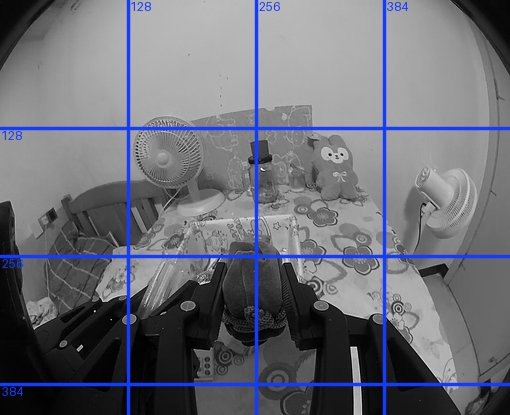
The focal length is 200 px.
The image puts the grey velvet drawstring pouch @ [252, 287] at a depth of 88 mm.
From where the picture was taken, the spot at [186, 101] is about 575 mm away.
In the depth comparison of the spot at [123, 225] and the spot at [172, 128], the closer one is the spot at [172, 128].
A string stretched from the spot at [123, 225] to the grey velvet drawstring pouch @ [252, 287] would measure 1041 mm.
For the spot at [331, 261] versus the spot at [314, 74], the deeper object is the spot at [314, 74].
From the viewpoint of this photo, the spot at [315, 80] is 501 mm away.
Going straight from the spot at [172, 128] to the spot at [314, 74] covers 471 mm.
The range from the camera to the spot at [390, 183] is 648 mm.
